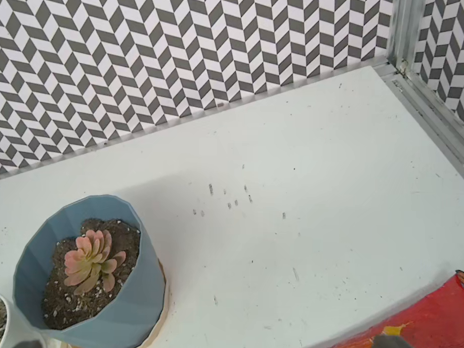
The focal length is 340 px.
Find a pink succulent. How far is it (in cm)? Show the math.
Pixel: (88, 263)
Edge pixels: (64, 262), (122, 263)
Size in pixels = √((122 − 64)² + (263 − 262)²) = 58 px
Real size ≈ 5.5 cm
Distance from the camera = focal length × real size / size in pixels = 340 × 5.5 / 58 = 32.2 cm
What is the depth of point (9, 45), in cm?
53.3
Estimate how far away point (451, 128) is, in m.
0.487
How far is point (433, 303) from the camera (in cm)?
30.7
